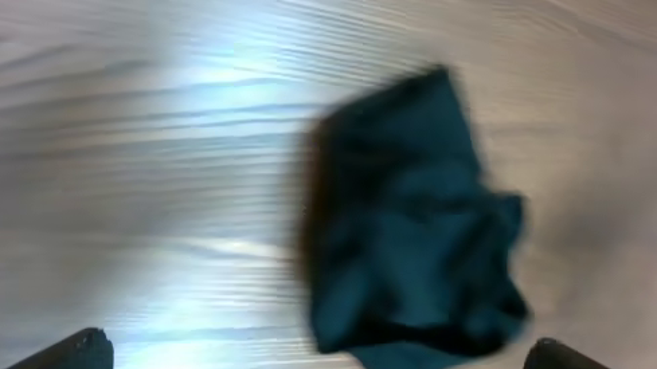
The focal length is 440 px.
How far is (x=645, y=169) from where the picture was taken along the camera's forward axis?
0.47 m

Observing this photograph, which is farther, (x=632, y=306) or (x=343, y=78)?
(x=632, y=306)

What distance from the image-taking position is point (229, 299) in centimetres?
32.9

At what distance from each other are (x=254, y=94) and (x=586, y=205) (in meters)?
0.35

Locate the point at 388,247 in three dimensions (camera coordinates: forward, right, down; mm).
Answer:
(283, 39, 41)

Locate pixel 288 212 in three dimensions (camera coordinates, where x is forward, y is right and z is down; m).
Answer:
(0.333, -0.031, 0.022)

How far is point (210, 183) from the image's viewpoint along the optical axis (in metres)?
0.31

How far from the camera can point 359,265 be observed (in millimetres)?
284

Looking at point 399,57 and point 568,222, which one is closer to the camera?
point 399,57

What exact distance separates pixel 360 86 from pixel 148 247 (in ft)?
0.64

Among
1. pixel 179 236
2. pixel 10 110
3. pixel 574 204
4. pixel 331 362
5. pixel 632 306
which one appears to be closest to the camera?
pixel 10 110

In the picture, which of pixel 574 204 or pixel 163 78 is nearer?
pixel 163 78

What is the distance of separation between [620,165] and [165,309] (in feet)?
1.49

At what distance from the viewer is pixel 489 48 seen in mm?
369

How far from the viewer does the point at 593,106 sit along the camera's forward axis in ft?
1.38

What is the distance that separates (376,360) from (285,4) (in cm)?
26.1

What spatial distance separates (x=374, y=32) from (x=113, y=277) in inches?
10.13

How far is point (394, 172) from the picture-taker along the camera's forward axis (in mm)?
302

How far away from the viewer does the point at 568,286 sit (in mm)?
458

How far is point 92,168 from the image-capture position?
28.0cm

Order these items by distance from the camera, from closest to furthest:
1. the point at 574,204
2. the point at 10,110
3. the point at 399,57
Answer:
the point at 10,110
the point at 399,57
the point at 574,204

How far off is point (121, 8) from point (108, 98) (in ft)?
0.18

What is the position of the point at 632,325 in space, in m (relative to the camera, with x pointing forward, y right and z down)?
(0.509, 0.358, 0.167)
